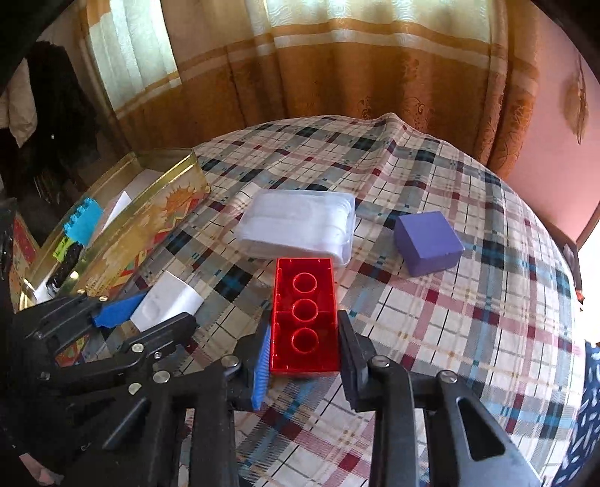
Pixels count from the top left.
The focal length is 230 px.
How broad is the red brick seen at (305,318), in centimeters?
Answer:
3.2
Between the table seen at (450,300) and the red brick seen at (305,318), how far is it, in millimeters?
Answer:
92
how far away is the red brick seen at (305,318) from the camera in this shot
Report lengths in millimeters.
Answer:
114
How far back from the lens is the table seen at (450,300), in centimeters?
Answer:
12.2
